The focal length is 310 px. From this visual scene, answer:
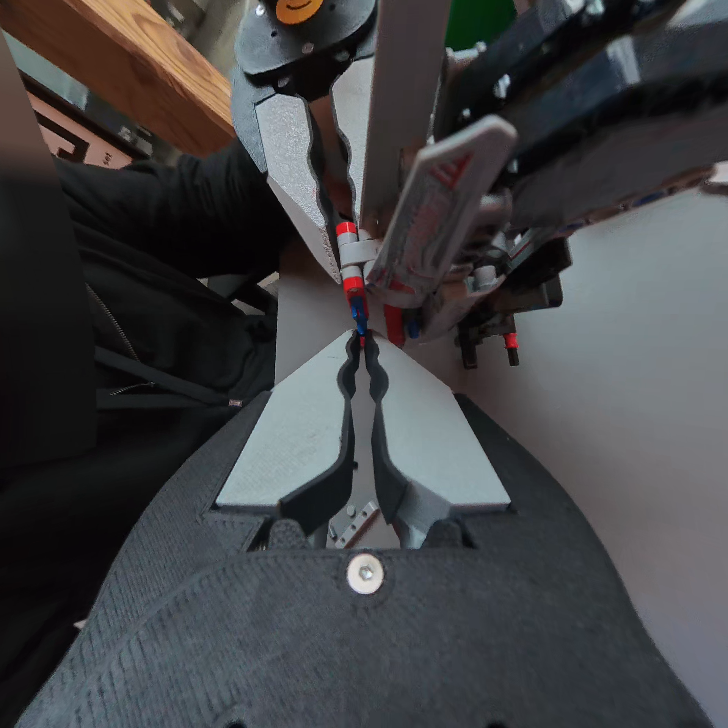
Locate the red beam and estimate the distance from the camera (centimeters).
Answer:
(355,289), 11.2 centimeters

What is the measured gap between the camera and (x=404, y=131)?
71 millimetres

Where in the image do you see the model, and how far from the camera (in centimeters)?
(433,220), 6.6 centimeters

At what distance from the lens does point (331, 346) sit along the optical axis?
0.396 feet

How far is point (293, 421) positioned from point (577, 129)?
0.083 m

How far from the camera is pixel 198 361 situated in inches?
15.31

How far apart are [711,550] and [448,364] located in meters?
0.158

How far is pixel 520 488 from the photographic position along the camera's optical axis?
68 millimetres

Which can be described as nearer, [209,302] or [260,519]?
[260,519]

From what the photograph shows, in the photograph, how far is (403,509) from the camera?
7.2 cm

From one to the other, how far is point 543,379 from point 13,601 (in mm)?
425

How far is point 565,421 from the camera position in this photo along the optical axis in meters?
0.182

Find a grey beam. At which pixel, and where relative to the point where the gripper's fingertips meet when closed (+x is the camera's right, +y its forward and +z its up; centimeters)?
(354, 524), offset (-0.7, 9.7, -14.5)

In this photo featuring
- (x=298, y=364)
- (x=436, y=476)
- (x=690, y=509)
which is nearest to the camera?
(x=436, y=476)

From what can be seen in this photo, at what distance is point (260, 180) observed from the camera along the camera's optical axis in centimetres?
32.1

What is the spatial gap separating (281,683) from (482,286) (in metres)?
0.096

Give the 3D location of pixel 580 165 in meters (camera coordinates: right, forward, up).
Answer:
(0.038, 0.054, 0.035)

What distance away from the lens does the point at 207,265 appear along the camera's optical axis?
1.363ft

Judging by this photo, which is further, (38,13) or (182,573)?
(38,13)

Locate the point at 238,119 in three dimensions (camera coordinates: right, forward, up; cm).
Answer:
(-6.2, 15.1, 12.1)
